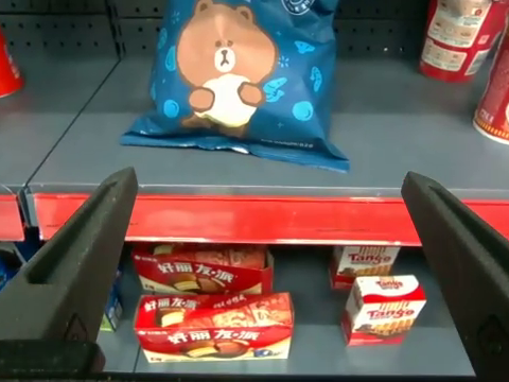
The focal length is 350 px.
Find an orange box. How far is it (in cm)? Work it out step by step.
Pixel: (208, 327)
Edge pixels: (135, 329), (292, 326)
Span in the image = √((292 − 135)² + (329 − 326)²) = 157 px
Real span ≈ 22.9 cm
Distance = focal length × real span / span in the image = 350 × 22.9 / 157 = 51.1 cm
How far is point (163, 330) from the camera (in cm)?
50.4
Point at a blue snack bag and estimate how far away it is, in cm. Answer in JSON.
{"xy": [243, 70], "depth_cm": 28.7}
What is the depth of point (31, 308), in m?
0.07
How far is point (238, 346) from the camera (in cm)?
53.5
